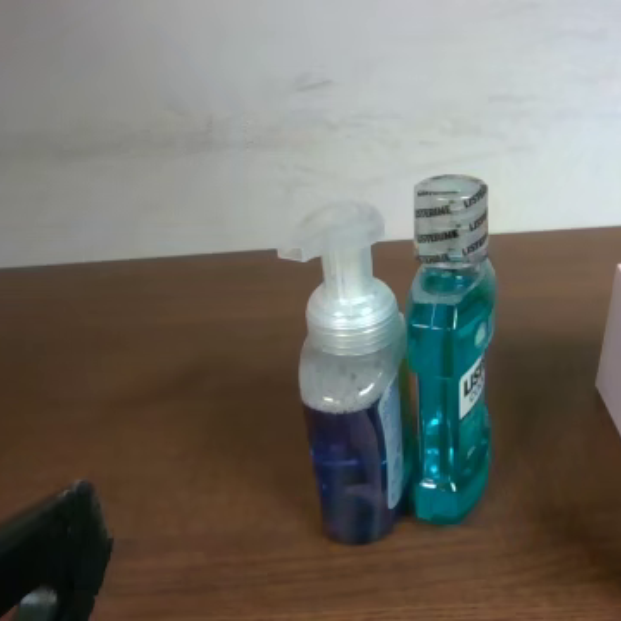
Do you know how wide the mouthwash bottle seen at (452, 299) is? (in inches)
I'd say 1.4 in.
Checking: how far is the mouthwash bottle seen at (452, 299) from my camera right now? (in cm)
It's roughly 24.3 cm from the lens.
